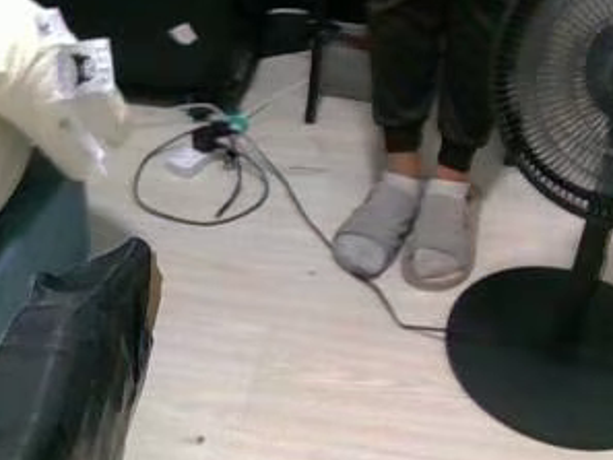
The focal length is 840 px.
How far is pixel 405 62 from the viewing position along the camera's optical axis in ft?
4.30

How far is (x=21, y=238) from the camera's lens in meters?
1.06

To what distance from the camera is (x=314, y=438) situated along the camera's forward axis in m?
1.10

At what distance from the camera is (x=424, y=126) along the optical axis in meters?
1.42

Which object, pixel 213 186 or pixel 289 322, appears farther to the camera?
pixel 213 186

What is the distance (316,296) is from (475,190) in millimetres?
354

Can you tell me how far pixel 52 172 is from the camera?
113.2 cm

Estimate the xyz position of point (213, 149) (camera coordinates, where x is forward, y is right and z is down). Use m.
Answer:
(1.567, -0.172, -0.151)

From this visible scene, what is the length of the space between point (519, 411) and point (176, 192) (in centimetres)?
70.1

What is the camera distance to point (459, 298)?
1.27m

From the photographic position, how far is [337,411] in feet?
3.72

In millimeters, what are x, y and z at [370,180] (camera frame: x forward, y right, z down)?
(1523, 117, -91)

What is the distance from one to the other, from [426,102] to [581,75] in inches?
17.53

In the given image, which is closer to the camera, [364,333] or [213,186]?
[364,333]

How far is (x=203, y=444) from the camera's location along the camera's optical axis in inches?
43.12

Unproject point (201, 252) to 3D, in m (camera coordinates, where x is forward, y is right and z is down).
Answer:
(1.375, -0.170, 0.036)

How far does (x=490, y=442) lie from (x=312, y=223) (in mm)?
493

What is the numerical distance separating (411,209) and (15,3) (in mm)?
729

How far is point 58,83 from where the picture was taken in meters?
0.90

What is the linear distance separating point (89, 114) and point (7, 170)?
0.13 metres
